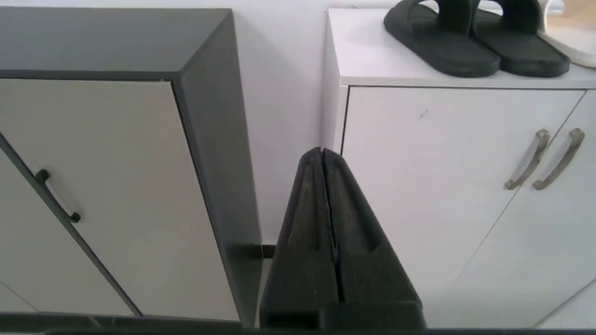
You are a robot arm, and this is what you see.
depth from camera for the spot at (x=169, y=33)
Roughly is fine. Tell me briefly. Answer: Roughly 326 millimeters.
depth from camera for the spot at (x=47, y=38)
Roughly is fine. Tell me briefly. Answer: Roughly 314 millimeters.
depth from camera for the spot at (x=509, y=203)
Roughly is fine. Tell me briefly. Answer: Roughly 354 millimeters.
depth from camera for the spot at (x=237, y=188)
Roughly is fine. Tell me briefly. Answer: Roughly 473 millimeters.
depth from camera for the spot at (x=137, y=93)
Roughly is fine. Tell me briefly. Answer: Roughly 269 millimeters.
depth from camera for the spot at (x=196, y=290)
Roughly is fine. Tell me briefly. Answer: Roughly 500 millimeters.
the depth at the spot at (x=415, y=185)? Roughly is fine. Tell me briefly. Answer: 340 millimeters or so.
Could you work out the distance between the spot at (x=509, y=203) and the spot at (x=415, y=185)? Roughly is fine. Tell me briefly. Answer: Close to 120 millimeters.
